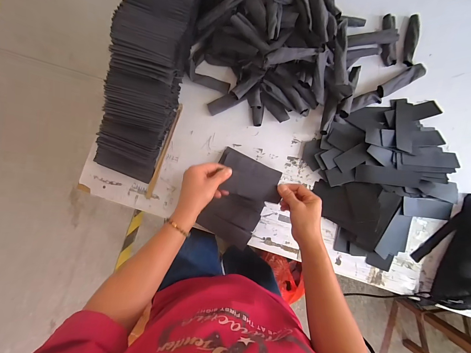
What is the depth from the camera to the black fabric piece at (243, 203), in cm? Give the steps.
Edge pixels: (260, 162), (223, 239)
Real size across the view ≈ 21.5 cm
Apparent size = √((260 − 223)² + (239 − 162)²) = 85 px
Focal length ≈ 230 px
Distance = focal length × real size / apparent size = 230 × 21.5 / 85 = 58.2 cm
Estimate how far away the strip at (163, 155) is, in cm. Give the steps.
Edge pixels: (180, 103), (147, 198)
Real size across the view ≈ 27.5 cm
Apparent size = √((180 − 147)² + (198 − 103)²) = 101 px
Distance = focal length × real size / apparent size = 230 × 27.5 / 101 = 62.6 cm
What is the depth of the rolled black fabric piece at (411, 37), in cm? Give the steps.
Edge pixels: (416, 13), (406, 66)
Real size across the view ≈ 14.6 cm
Apparent size = √((416 − 406)² + (66 − 13)²) = 54 px
Distance = focal length × real size / apparent size = 230 × 14.6 / 54 = 62.2 cm
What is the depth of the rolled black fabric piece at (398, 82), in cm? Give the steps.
Edge pixels: (377, 94), (424, 67)
Real size across the view ≈ 14.6 cm
Apparent size = √((424 − 377)² + (94 − 67)²) = 54 px
Distance = focal length × real size / apparent size = 230 × 14.6 / 54 = 62.2 cm
